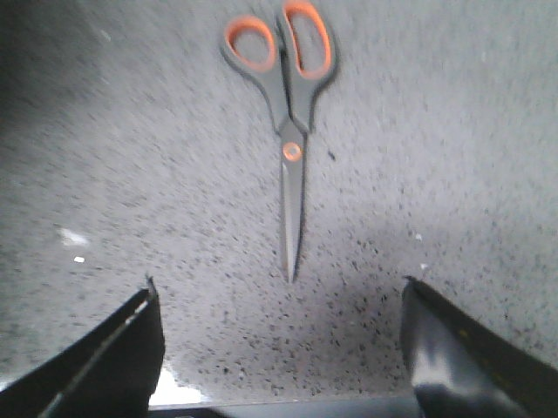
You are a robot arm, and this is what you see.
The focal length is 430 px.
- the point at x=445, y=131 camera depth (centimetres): 28.1
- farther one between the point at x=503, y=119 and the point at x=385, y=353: point at x=503, y=119
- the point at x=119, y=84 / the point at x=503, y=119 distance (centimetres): 25.3
